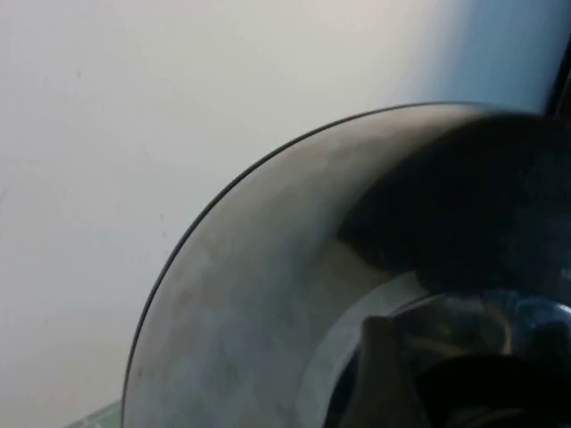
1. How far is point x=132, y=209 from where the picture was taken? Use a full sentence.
Measured from the camera, point x=132, y=209 is 447 mm away.
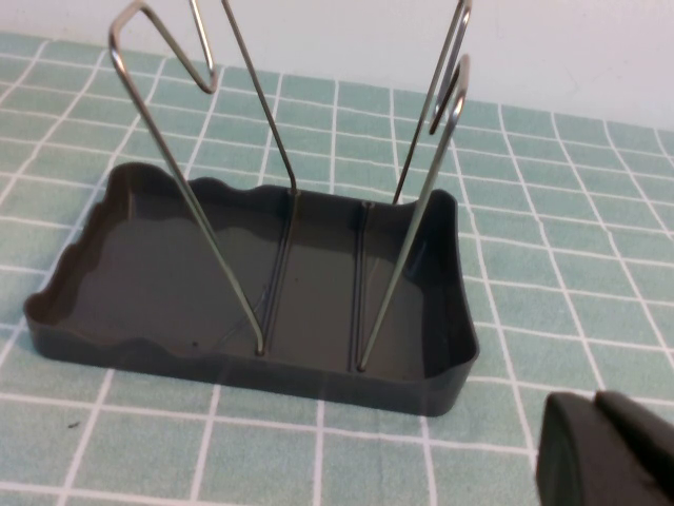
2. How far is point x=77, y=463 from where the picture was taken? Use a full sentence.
Measured from the camera, point x=77, y=463 is 331 mm away.
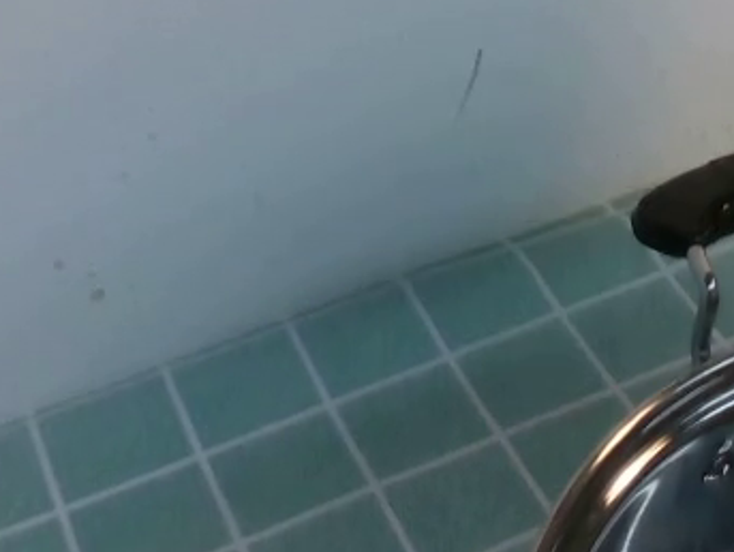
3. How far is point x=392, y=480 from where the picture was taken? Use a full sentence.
Measured from the camera, point x=392, y=480 is 498 mm away.
